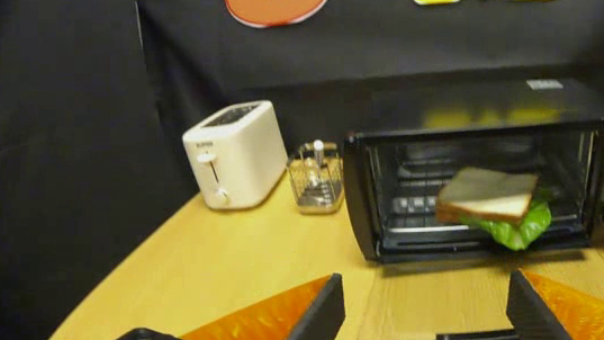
Query: how far between the point at x=253, y=238 and the black electric oven at x=497, y=159
(Unit: cm) Number only.
Result: 38.6
Query: camera to the black electric oven at x=497, y=159 distance pls
(Unit: cm) Number only.
Result: 47.2
Query: How far is the point at x=253, y=238 beyond the point at x=535, y=242 as seen from the camera (cm)? Number only.
Result: 19.5
Query: Estimate how far from the lens the point at x=270, y=216 is. (Unit: cm) Number only.
Result: 56.4
Query: Is the camera closer to the point at x=180, y=150 than to the point at x=251, y=259?
Result: no
Query: Tell me how far into the scene the point at x=217, y=215 sits, measured from the camera. (Unit: cm) Number only.
Result: 59.9
Query: How far is the point at x=515, y=214 from where the picture was taken (cm)? Number only.
Result: 30.2
